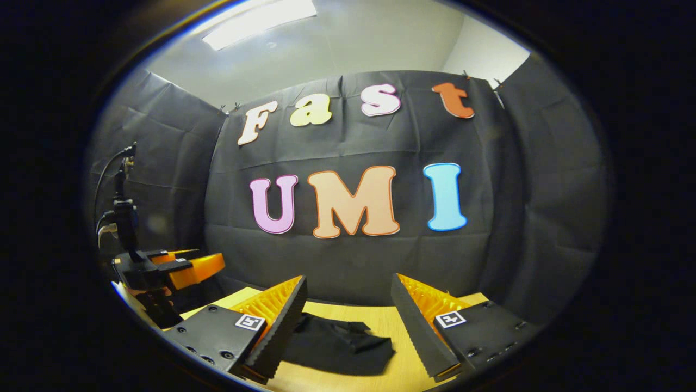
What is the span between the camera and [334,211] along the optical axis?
70.8 cm

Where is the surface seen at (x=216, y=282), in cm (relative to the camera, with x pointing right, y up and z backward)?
(-82.3, -51.3, -85.5)

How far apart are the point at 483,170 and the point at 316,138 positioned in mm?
752

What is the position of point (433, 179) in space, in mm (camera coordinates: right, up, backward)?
(348, 148, -624)

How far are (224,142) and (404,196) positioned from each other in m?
1.15

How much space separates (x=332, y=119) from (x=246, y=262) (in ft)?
2.98

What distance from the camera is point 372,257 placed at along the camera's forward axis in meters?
0.66

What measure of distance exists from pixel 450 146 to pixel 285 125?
2.615 ft

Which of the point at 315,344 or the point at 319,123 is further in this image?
the point at 319,123

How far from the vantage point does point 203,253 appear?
2.768ft

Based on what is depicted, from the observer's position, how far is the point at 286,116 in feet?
2.62

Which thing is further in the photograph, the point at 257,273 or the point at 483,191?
the point at 257,273

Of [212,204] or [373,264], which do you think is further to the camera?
[212,204]

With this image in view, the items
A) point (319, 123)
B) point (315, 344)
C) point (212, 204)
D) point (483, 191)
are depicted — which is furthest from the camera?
point (212, 204)

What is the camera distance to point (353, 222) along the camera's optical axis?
68.7cm

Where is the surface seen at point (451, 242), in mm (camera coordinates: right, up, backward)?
(415, -126, -594)

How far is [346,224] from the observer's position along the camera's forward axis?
0.69 meters

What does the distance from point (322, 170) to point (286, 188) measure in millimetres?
183

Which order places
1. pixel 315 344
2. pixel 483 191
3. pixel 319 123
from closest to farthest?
pixel 315 344
pixel 483 191
pixel 319 123

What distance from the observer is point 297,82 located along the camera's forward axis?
835 millimetres

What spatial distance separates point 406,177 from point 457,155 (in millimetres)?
258

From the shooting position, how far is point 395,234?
25.55 inches

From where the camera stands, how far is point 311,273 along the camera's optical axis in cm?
71.2
